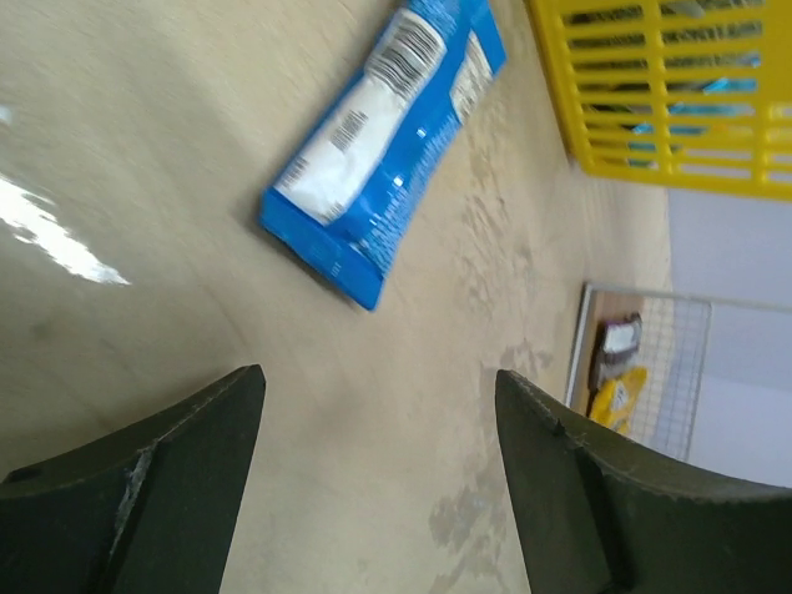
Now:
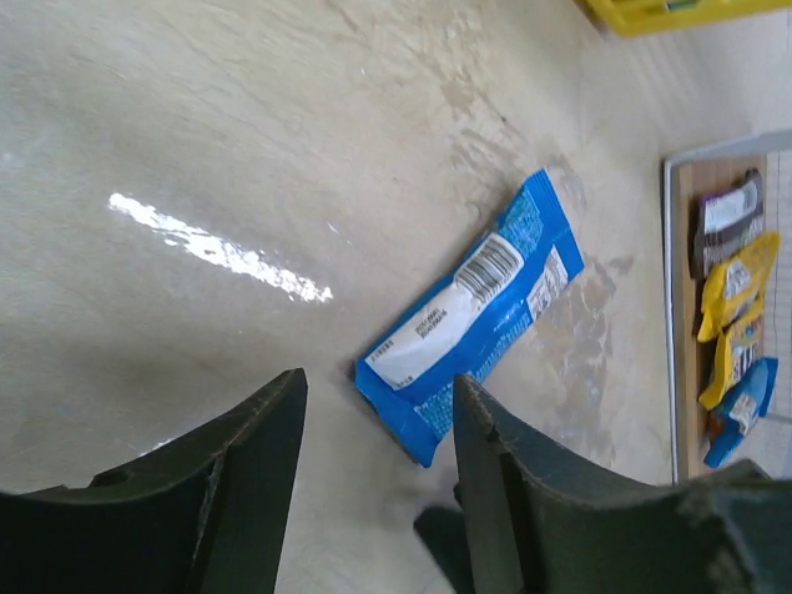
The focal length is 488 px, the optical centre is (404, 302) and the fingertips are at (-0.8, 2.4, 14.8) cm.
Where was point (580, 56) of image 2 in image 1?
[555, 178]
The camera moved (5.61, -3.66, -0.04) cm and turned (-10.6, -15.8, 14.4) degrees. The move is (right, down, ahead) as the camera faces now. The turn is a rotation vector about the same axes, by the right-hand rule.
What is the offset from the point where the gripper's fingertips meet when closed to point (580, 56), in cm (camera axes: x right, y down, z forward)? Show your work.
In image 1: (555, 178)
Lens distortion: small
With the camera's turn undone = (555, 178) rotated by (10.6, 15.8, -14.4) degrees = (681, -10)
Parallax in x = 681 - 580 = 101 px
Pixels from centre = 681 - 404 = 277 px
Depth = (focal length * move right - pixels from centre * move ahead) / parallax = (488 * 5.61 - 277 * (-0.04)) / 101 = (2737.68 - (-11.08)) / 101 = 2748.76 / 101 = 27.2 cm
Right of the camera: about 9.9 cm
Down from the camera: about -13.9 cm
Offset = (right, down, depth) - fingertips = (9.9, -13.9, 27.2) - (-0.8, 2.4, 14.8) = (10.7, -16.3, 12.4) cm
Would closing now pinch that exact spot? no
